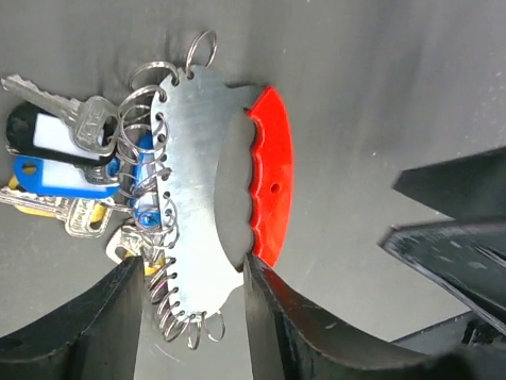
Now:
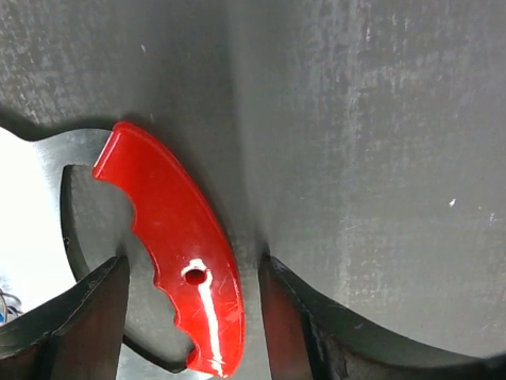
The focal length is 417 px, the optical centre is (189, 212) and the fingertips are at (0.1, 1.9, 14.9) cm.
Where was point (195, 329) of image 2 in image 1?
[263, 228]
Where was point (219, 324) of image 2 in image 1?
[279, 223]
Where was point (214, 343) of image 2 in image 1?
[271, 238]
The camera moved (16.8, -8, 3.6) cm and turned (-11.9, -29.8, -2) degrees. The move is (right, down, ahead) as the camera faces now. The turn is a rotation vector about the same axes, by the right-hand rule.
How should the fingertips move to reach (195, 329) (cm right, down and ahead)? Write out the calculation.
Match in image 1: (263, 228)
Lens distortion: small
Corrected for the turn = (263, 228) rotated by (11.9, 29.8, 2) degrees = (543, 139)
Disparity in x = 543 - 195 = 348 px
Pixels from centre = 543 - 189 = 354 px
Depth = (focal length * move right - pixels from centre * move ahead) / disparity = (417 * 16.8 - 354 * 3.6) / 348 = (7005.6 - 1274.4) / 348 = 5731.2 / 348 = 16.5 cm
Right of the camera = (x - centre x) * depth / focal length = (195 - 189) * 16.5 / 417 = 0.2 cm
Down from the camera = (y - centre y) * depth / focal length = (329 - 212) * 16.5 / 417 = 4.6 cm
Offset = (right, down, depth) - fingertips = (0.2, 4.6, 16.5) - (0.1, 1.9, 14.9) = (0.1, 2.7, 1.6) cm
Between the fingers? no
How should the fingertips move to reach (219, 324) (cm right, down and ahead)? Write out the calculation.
Match in image 1: (279, 223)
Lens distortion: small
Corrected for the turn = (279, 223) rotated by (11.9, 29.8, 2) degrees = (571, 132)
Disparity in x = 571 - 219 = 352 px
Pixels from centre = 571 - 189 = 382 px
Depth = (focal length * move right - pixels from centre * move ahead) / disparity = (417 * 16.8 - 382 * 3.6) / 352 = (7005.6 - 1375.2) / 352 = 5630.4 / 352 = 16.0 cm
Right of the camera = (x - centre x) * depth / focal length = (219 - 189) * 16.0 / 417 = 1.2 cm
Down from the camera = (y - centre y) * depth / focal length = (324 - 212) * 16.0 / 417 = 4.3 cm
Offset = (right, down, depth) - fingertips = (1.2, 4.3, 16.0) - (0.1, 1.9, 14.9) = (1.1, 2.4, 1.1) cm
Between the fingers? no
